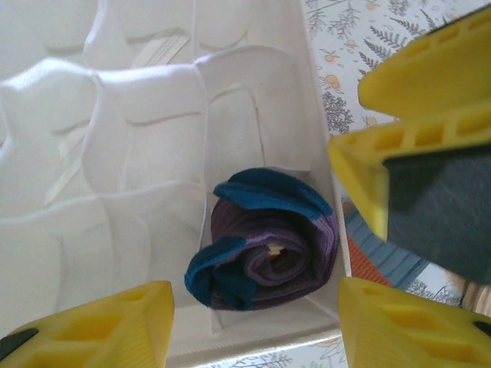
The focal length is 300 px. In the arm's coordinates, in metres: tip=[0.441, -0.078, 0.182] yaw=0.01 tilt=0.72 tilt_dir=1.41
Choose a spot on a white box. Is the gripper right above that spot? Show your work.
White box: at (115, 153)
Where the gripper would land: (234, 280)
Offset right in the image ≈ -0.094 m
Offset up in the image ≈ 0.100 m
Image right, in the arm's axes = (cos(yaw), sin(yaw)) = (cos(0.01), sin(0.01)) = (1.000, 0.010)
Image up, in the arm's axes = (-sin(yaw), cos(yaw)) = (-0.010, 1.000)
Move = offset right × image right + offset up × image up = -0.094 × (1.000, 0.010) + 0.100 × (-0.010, 1.000) = (-0.095, 0.099) m
Target = tip + move = (0.441, -0.078) + (-0.095, 0.099) = (0.346, 0.021) m
Length of the move = √((-0.095)² + 0.099²) = 0.137 m
Lined up (within 0.02 m)? 0.137 ≥ 0.02, so no
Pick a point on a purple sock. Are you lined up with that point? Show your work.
Purple sock: at (265, 257)
Where the gripper would land: (234, 280)
Offset right in the image ≈ 0.019 m
Offset up in the image ≈ 0.012 m
Image right, in the arm's axes = (cos(yaw), sin(yaw)) = (cos(0.01), sin(0.01)) = (1.000, 0.010)
Image up, in the arm's axes = (-sin(yaw), cos(yaw)) = (-0.010, 1.000)
Move = offset right × image right + offset up × image up = 0.019 × (1.000, 0.010) + 0.012 × (-0.010, 1.000) = (0.019, 0.012) m
Target = tip + move = (0.441, -0.078) + (0.019, 0.012) = (0.460, -0.066) m
Length of the move = √(0.019² + 0.012²) = 0.022 m
Lined up (within 0.02 m)? 0.022 ≥ 0.02, so no
